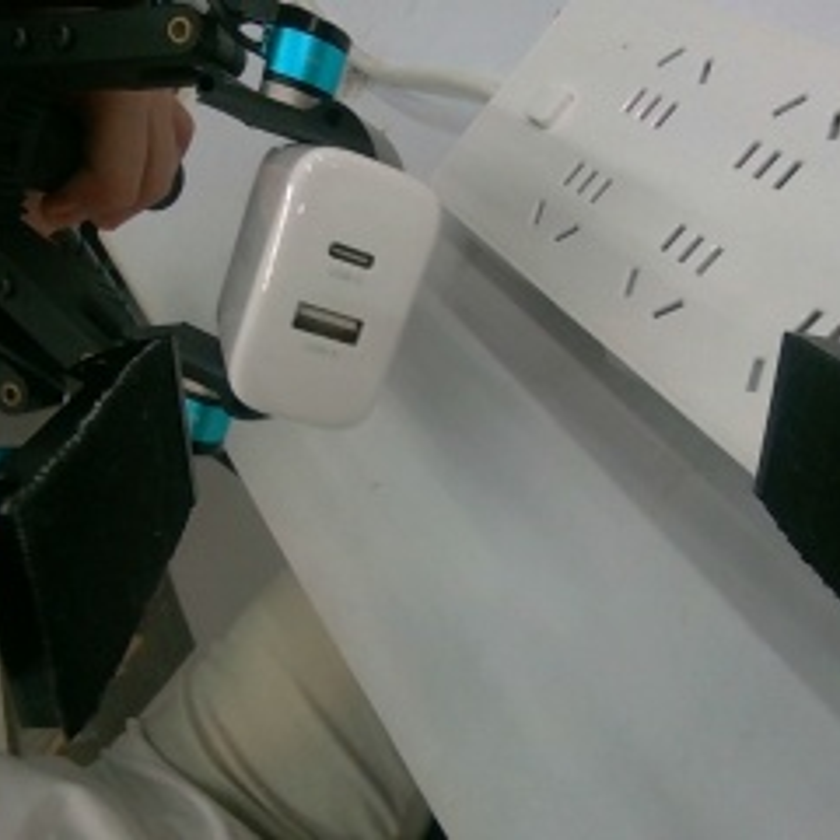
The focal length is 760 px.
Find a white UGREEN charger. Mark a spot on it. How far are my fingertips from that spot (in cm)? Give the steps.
Where the fingertips would meet: pixel (475, 463), depth ~ 11.2 cm
White UGREEN charger: pixel (341, 222), depth ~ 12.8 cm
Forward = object depth - fingertip depth = 12.8 - 11.2 = 1.6 cm
Right of the fingertips ~ -2.1 cm
Down from the fingertips ~ -4.0 cm
Straight-line distance = sqrt(forward**2 + right**2 + down**2) = sqrt(1.6**2 + (-2.1)**2 + (-4.0)**2) = 4.8 cm
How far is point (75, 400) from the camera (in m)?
0.088
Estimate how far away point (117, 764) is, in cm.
45.0
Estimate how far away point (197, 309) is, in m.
0.392
